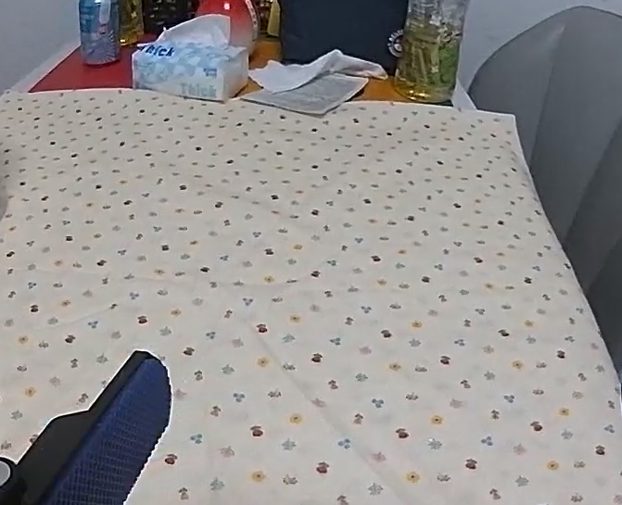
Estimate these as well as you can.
Could you estimate how far the surface at (x=259, y=357) is from the camera (centimetres)?

around 38.6cm

In the actual world, the surface at (x=422, y=422) is how far from the surface at (x=338, y=63) (centimetres)?

around 58.3cm

Work out how far the surface at (x=245, y=348) is from the camera's viewpoint. Report lengths in centimetres.

around 39.0cm

Find the difference in distance from the camera, the surface at (x=130, y=286) versus the surface at (x=422, y=422). Report lengths in centimetres.

around 8.5cm

Say which is more distant from the camera: the surface at (x=15, y=252) or the surface at (x=60, y=349).

the surface at (x=15, y=252)

i need the depth for the surface at (x=338, y=63)
Report lengths in centimetres.

around 78.9cm

Measure how far the surface at (x=15, y=252) and the surface at (x=60, y=349) are from each other. Report lengths in centimetres.

around 13.0cm

